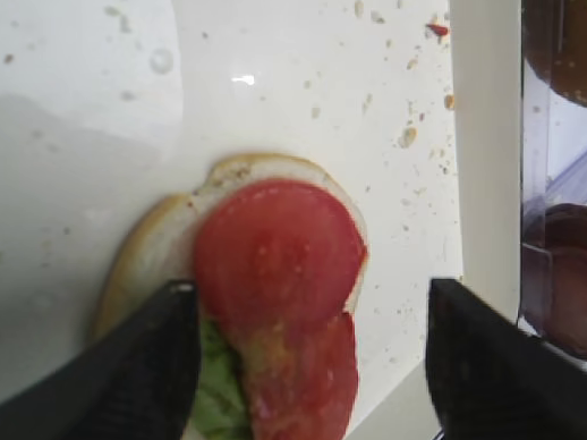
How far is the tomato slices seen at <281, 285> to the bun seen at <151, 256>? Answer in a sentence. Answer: The 3D distance between the tomato slices seen at <281, 285> and the bun seen at <151, 256> comes to 0.034 m.
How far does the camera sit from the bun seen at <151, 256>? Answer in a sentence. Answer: In camera coordinates, the bun seen at <151, 256> has a depth of 0.135 m.
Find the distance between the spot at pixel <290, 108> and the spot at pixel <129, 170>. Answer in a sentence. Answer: The estimated distance from the spot at pixel <129, 170> to the spot at pixel <290, 108> is 0.052 m.
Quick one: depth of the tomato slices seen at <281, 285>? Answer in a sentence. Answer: As far as I can tell, the tomato slices seen at <281, 285> are 0.146 m from the camera.
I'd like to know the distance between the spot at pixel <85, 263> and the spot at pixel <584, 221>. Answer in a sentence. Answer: The spot at pixel <584, 221> lies at a distance from the spot at pixel <85, 263> of about 0.220 m.
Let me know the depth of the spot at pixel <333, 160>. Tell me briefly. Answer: The depth of the spot at pixel <333, 160> is 0.182 m.
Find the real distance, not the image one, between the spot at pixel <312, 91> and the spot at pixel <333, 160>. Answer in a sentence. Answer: Between the spot at pixel <312, 91> and the spot at pixel <333, 160>, the distance is 0.026 m.
